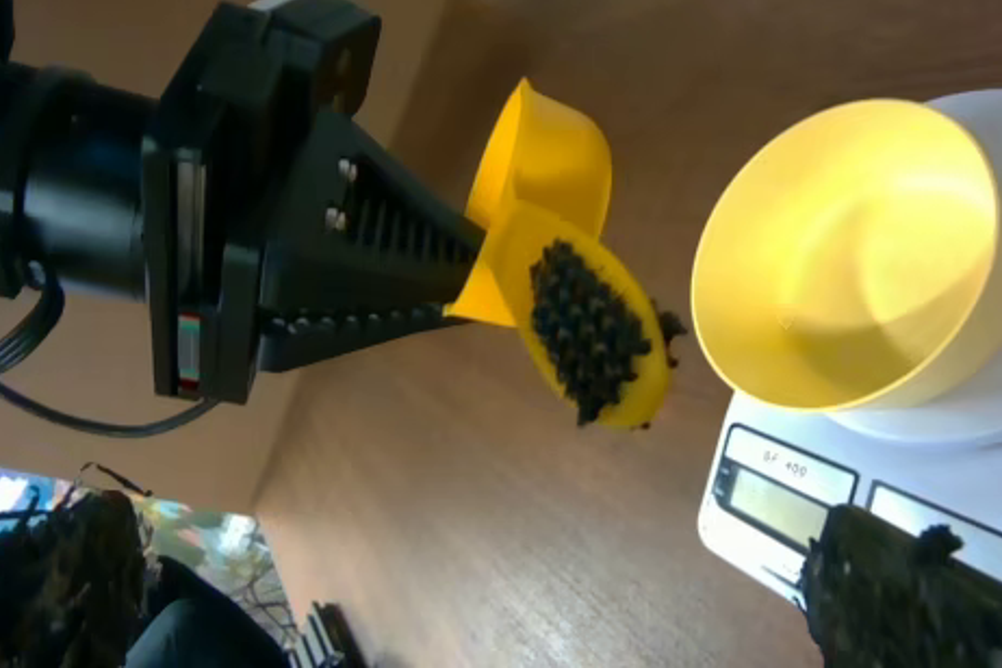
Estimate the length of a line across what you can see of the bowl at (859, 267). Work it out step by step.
Real span ≈ 11.3 cm
Edges: (847, 104), (865, 405)
Apparent span = √((865 − 847)² + (405 − 104)²) = 302 px
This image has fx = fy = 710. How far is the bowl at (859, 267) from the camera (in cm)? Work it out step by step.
Depth = focal length × real span / apparent span = 710 × 11.3 / 302 = 26.6 cm
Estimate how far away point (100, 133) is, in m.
0.169
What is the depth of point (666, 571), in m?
0.369
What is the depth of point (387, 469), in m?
0.671
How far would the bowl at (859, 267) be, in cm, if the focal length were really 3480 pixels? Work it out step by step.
Depth = focal length × real span / apparent span = 3480 × 11.3 / 302 = 130.2 cm
